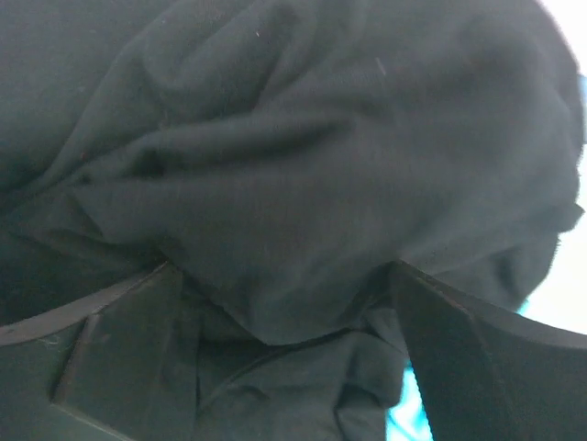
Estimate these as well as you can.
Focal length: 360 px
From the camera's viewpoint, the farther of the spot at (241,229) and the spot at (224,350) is the spot at (224,350).
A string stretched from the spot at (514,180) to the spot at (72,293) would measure 6.6 inches.
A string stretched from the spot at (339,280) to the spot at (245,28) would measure 3.7 inches.
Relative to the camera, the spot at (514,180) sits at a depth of 5.3 inches.
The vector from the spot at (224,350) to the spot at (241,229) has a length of 2.3 inches.
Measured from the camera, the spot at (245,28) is 4.7 inches away.
